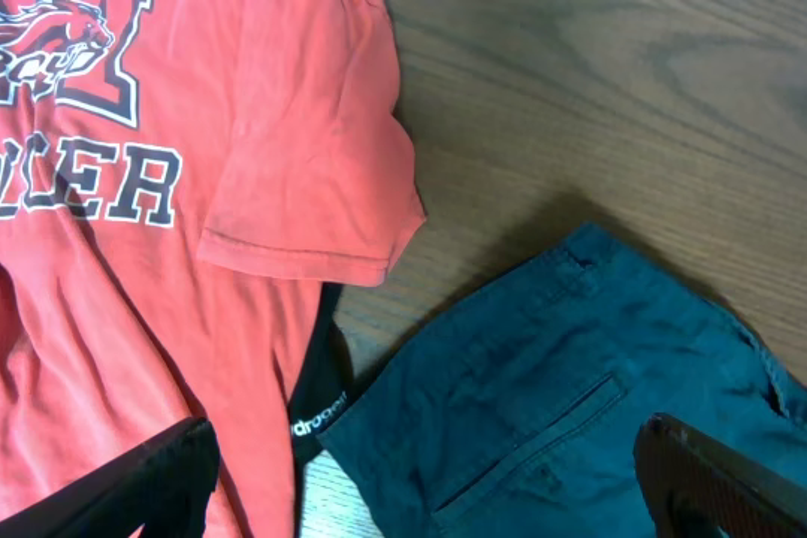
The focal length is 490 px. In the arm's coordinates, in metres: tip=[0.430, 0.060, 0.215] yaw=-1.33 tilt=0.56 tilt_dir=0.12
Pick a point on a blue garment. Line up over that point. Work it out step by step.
Blue garment: at (478, 446)
Spot straight below the gripper: (400, 356)
Offset right in the image ≈ 0.048 m
Offset up in the image ≈ -0.052 m
Image right, in the arm's axes = (cos(yaw), sin(yaw)) = (cos(-1.33), sin(-1.33)) = (0.238, -0.971)
Image up, in the arm's axes = (-sin(yaw), cos(yaw)) = (0.971, 0.238)
Move = offset right × image right + offset up × image up = 0.048 × (0.238, -0.971) + (-0.052) × (0.971, 0.238) = (-0.039, -0.059) m
Goal = tip + move = (0.430, 0.060) + (-0.039, -0.059) = (0.391, 0.001) m
Length of the move = √((-0.039)² + (-0.059)²) = 0.071 m
Already lined up (within 0.02 m)? 0.071 ≥ 0.02, so no
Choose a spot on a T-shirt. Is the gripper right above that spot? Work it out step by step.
T-shirt: at (180, 156)
Spot straight below the gripper: (400, 356)
Offset right in the image ≈ -0.139 m
Offset up in the image ≈ 0.122 m
Image right, in the arm's axes = (cos(yaw), sin(yaw)) = (cos(-1.33), sin(-1.33)) = (0.238, -0.971)
Image up, in the arm's axes = (-sin(yaw), cos(yaw)) = (0.971, 0.238)
Move = offset right × image right + offset up × image up = -0.139 × (0.238, -0.971) + 0.122 × (0.971, 0.238) = (0.085, 0.164) m
Goal = tip + move = (0.430, 0.060) + (0.085, 0.164) = (0.515, 0.224) m
Length of the move = √(0.085² + 0.164²) = 0.185 m
Lined up (within 0.02 m)? 0.185 ≥ 0.02, so no
